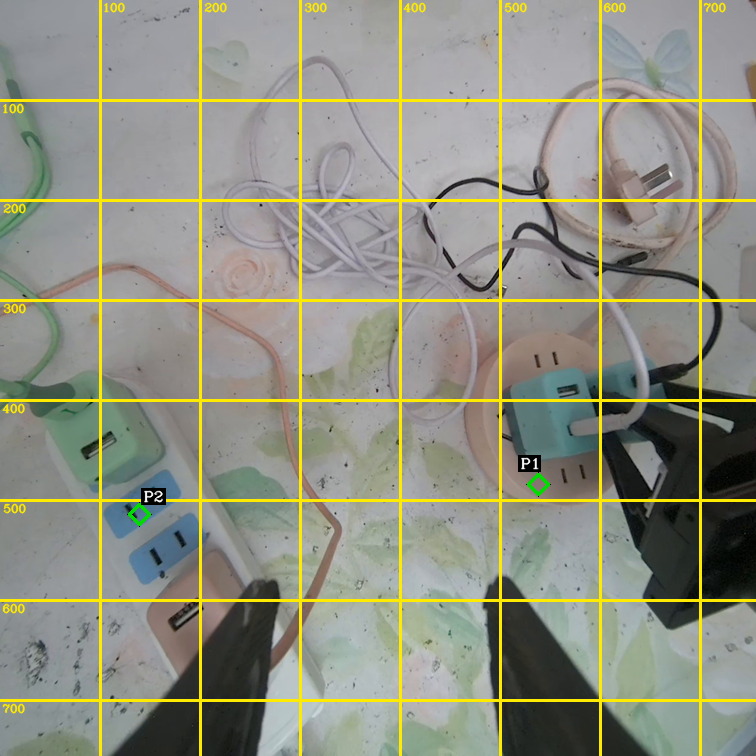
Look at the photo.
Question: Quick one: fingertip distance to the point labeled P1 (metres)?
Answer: The fingertips are 0.182 m from the point labeled P1.

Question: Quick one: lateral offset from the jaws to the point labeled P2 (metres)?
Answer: About 0.117 m left.

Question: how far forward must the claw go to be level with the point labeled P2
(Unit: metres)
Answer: 0.096 m.

